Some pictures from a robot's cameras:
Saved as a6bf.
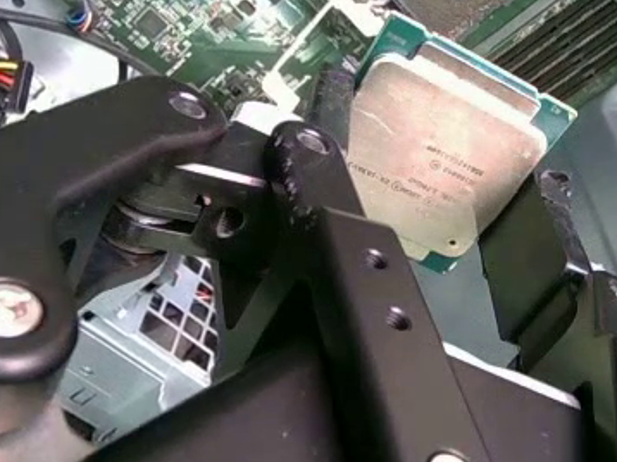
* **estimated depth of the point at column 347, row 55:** 31.5 centimeters
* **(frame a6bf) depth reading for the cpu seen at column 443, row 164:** 14.7 centimeters
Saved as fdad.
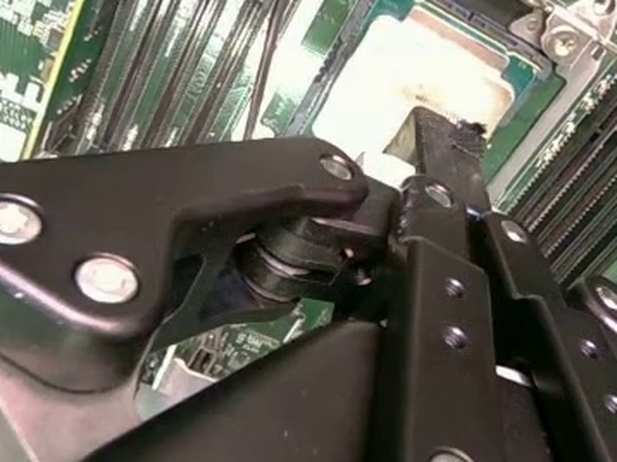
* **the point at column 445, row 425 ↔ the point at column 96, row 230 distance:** 4.3 centimeters
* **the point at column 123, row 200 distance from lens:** 8.4 centimeters
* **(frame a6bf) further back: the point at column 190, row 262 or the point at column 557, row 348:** the point at column 190, row 262
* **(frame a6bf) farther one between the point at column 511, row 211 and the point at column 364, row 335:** the point at column 511, row 211
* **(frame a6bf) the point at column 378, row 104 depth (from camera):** 14.3 centimeters
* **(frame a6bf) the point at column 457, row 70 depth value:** 14.1 centimeters
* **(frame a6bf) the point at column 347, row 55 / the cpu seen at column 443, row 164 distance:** 18.1 centimeters
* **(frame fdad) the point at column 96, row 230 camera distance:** 7.8 centimeters
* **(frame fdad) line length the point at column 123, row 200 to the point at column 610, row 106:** 13.6 centimeters
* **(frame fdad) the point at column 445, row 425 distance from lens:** 6.9 centimeters
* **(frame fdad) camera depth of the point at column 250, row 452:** 6.6 centimeters
